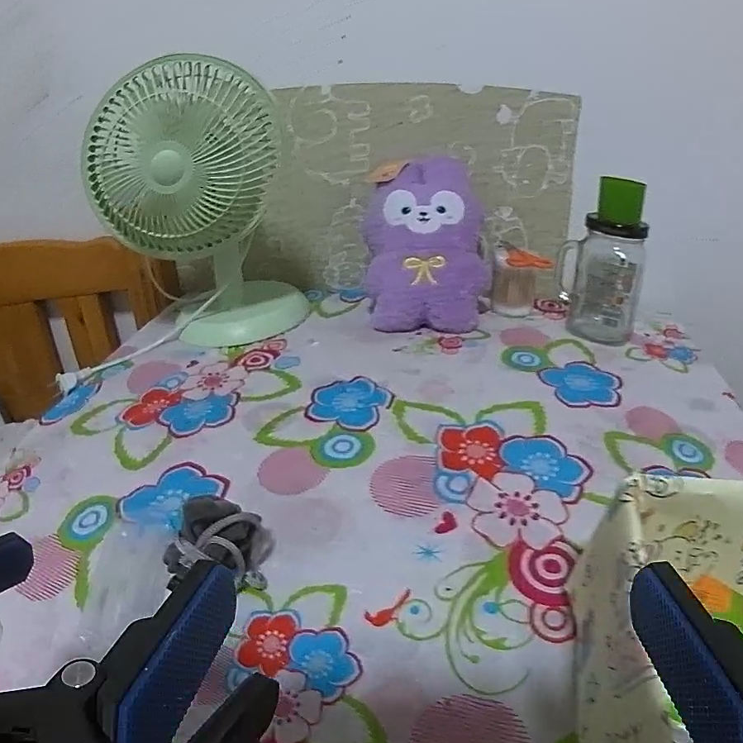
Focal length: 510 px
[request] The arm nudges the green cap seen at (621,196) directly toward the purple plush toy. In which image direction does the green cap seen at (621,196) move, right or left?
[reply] Left.
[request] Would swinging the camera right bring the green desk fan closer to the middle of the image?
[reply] No.
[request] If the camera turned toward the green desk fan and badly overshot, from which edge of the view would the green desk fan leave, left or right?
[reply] Right.
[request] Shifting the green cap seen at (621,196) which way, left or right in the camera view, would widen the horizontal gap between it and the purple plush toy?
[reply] Right.
